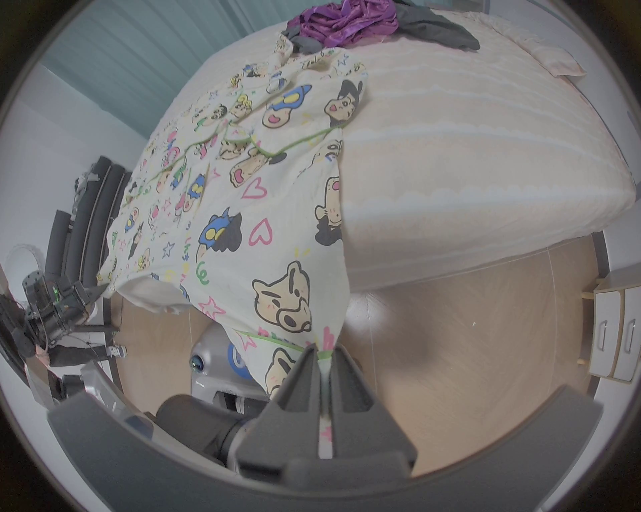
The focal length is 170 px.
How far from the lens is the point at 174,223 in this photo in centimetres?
18.3

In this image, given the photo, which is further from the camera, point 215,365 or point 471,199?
point 215,365

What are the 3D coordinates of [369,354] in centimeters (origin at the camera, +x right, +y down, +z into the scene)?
(15.3, 30.7, 48.4)

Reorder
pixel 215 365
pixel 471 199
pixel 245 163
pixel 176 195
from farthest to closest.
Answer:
pixel 215 365 → pixel 176 195 → pixel 245 163 → pixel 471 199

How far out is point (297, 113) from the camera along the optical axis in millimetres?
131

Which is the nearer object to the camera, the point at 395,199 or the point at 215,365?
the point at 395,199

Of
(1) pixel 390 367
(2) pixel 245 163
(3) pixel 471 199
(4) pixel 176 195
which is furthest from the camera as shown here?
(1) pixel 390 367

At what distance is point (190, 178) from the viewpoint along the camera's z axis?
192 millimetres

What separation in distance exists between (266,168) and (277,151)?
19 millimetres

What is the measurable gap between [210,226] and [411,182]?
18.6 centimetres

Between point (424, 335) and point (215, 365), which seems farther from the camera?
point (424, 335)

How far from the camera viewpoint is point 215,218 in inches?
5.86

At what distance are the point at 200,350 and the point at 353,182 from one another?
1.565 feet

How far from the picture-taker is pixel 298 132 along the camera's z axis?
0.137 metres

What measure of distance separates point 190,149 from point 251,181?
18.5 cm

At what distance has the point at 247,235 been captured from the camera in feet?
0.414

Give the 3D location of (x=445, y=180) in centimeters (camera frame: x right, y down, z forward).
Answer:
(10.8, -6.5, 12.1)

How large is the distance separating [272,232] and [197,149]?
22.5 cm

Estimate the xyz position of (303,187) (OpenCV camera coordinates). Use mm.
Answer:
(-12, -52, 127)

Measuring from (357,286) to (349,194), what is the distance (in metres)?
0.131

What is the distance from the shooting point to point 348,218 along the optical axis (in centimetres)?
14.1

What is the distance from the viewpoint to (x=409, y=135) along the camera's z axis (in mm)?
135

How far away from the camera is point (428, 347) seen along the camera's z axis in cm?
44.4
